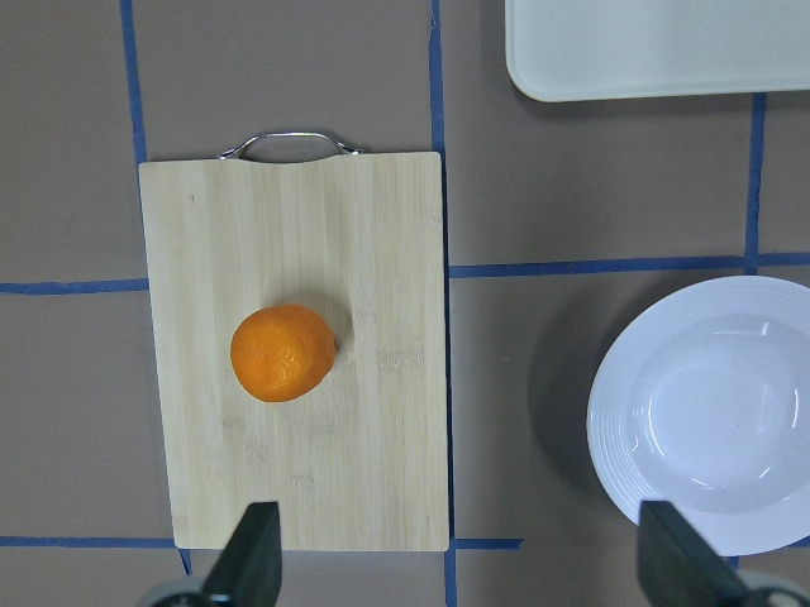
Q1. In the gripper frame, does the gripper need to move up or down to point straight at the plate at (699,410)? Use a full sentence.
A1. For pointing at the plate at (699,410), the required vertical shift in the end effector's frame is down.

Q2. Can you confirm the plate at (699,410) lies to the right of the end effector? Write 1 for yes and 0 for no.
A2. 1

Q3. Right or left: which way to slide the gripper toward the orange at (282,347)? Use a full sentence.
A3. With the gripper as reference, the orange at (282,347) sits to the left.

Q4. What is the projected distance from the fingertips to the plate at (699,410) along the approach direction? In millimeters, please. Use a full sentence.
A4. In the gripper's forward direction, the gap from the tips to the plate at (699,410) measures 312 mm.

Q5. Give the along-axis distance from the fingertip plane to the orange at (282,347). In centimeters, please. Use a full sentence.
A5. Projected onto the approach axis, the distance from the fingertips to the orange at (282,347) comes to 26 cm.

